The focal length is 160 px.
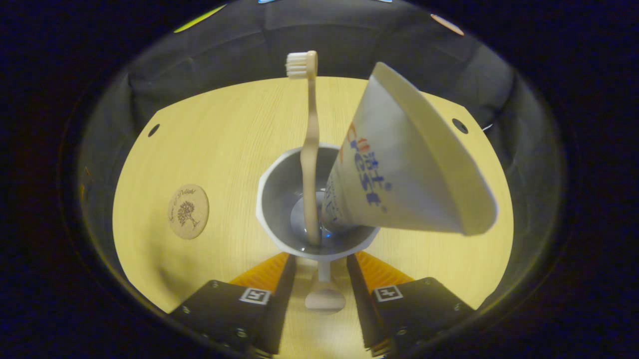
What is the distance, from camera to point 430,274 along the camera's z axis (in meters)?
0.14

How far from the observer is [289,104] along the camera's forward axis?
0.878 ft

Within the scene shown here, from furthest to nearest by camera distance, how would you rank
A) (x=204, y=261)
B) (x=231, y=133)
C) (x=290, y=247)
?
1. (x=231, y=133)
2. (x=204, y=261)
3. (x=290, y=247)

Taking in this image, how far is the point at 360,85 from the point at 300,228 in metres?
0.37

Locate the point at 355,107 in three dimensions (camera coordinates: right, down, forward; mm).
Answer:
(67, -163, 265)

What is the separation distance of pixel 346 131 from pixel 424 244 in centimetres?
21.8

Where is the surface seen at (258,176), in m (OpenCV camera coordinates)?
(-0.082, -0.012, 0.203)

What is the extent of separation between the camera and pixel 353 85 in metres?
0.30

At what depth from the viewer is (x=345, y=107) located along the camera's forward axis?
264 millimetres

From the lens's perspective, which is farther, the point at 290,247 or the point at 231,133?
the point at 231,133

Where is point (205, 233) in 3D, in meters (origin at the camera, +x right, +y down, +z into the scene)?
(-0.155, 0.076, 0.166)

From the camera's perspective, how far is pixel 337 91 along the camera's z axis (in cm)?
28.8

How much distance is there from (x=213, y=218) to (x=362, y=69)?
1.861 feet

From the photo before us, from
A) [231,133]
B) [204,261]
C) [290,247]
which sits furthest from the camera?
[231,133]

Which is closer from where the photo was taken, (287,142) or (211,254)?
(211,254)

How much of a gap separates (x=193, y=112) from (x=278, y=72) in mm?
326

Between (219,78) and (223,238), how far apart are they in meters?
0.57

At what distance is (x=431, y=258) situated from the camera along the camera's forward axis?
0.15 m

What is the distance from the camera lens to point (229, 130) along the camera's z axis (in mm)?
240

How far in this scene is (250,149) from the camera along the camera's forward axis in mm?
222

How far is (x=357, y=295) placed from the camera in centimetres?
8.4

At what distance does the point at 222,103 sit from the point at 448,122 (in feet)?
1.78
